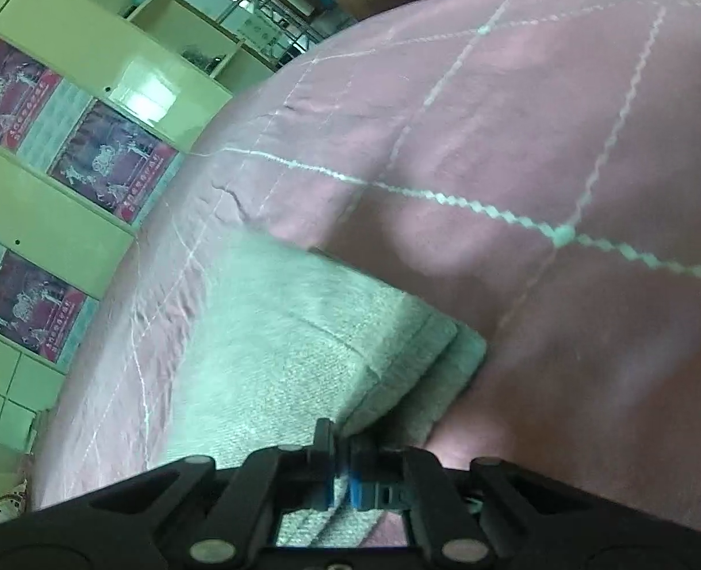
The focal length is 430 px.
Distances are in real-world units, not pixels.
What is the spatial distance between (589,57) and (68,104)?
1919 millimetres

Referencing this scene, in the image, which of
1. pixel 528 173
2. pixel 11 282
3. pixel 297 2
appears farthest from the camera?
pixel 297 2

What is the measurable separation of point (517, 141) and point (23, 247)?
1.97 meters

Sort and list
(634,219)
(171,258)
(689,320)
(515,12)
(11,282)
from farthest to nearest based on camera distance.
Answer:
1. (11,282)
2. (171,258)
3. (515,12)
4. (634,219)
5. (689,320)

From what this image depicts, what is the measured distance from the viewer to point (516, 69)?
220 mm

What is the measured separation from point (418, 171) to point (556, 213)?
0.10 meters

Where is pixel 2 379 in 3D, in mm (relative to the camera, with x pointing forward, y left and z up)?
(1506, 1668, -399)

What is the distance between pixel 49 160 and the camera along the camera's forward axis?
4.727 feet

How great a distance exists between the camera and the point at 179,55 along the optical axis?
5.240 ft

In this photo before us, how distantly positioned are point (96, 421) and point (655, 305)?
653 mm

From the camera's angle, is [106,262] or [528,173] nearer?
[528,173]

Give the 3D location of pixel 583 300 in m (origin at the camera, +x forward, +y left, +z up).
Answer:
(0.140, -0.085, -0.004)

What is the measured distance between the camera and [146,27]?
5.207ft

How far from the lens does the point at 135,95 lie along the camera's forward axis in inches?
61.32

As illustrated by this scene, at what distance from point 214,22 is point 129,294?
6.462 ft

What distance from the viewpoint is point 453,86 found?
255 millimetres

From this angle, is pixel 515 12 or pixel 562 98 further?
pixel 515 12

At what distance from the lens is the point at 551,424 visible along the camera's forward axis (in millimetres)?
127

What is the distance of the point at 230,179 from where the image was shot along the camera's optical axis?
50.0 centimetres

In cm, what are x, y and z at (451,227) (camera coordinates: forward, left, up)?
(20.7, -5.0, 2.9)

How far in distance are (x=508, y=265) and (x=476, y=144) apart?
0.08 metres

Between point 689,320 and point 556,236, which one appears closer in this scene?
point 689,320

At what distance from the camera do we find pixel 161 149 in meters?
1.69
